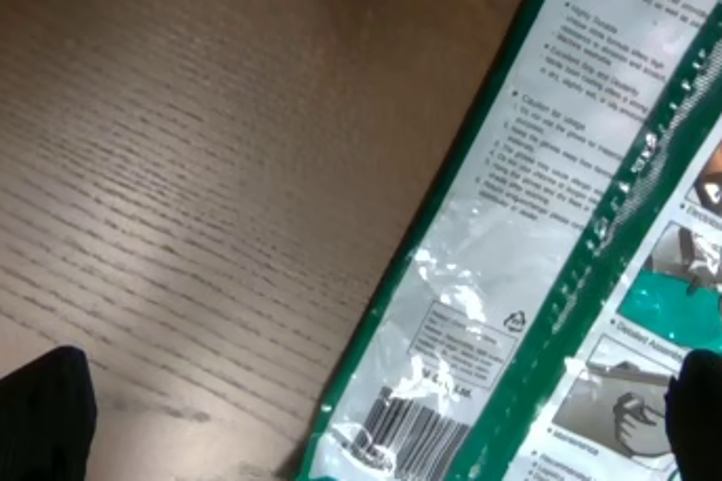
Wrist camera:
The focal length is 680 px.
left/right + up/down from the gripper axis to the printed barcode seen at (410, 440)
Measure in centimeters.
1.3 cm to the right, then 13.6 cm down.

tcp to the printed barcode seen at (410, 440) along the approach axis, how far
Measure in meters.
0.107 m.

